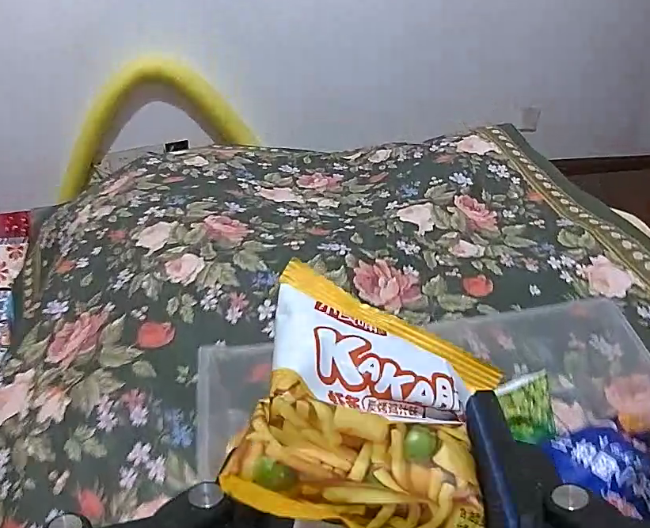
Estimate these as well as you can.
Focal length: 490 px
Next, the distance between the floral bedspread @ x=233, y=245 and the blue wrapper @ x=609, y=462. (in cm) A rough figure will do. Write numbers in words. Thirty-three centimetres.
Depth estimate for the yellow Kakabi snack bag @ x=367, y=434, please. (in cm) A rough figure will do. Write numbers in words. Nine centimetres.
Which of the blue wrapper @ x=609, y=462 or the point at x=640, y=131 is the shorter distance from the camera? The blue wrapper @ x=609, y=462.
How far into the scene is the floral bedspread @ x=233, y=245, counting from the camera, in cm? A rough figure will do. Write numbers in words. Forty-one centimetres.
For my depth test, please say which of the point at x=629, y=187 and the point at x=435, y=465 is the farther object. The point at x=629, y=187.
How far back from the lens is the point at x=572, y=347, in cm? A rough figure will do. Write numbers in words. Thirty centimetres.
